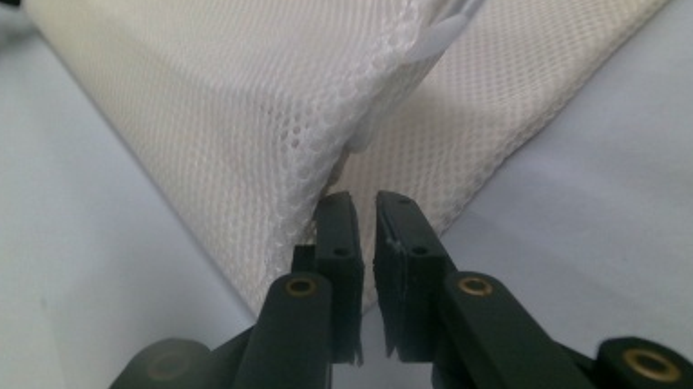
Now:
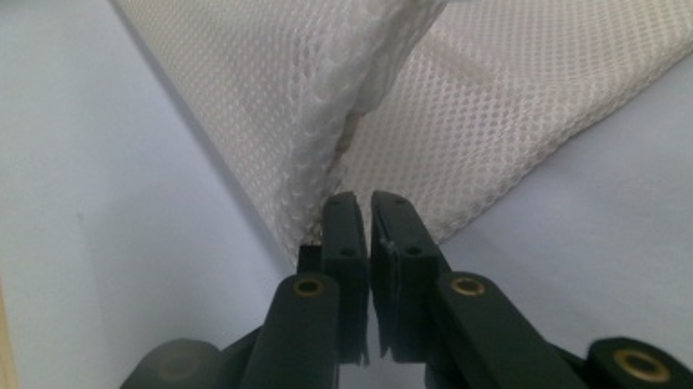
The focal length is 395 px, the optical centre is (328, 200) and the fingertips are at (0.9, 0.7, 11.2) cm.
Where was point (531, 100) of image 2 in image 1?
[461, 128]
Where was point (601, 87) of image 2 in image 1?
[526, 107]
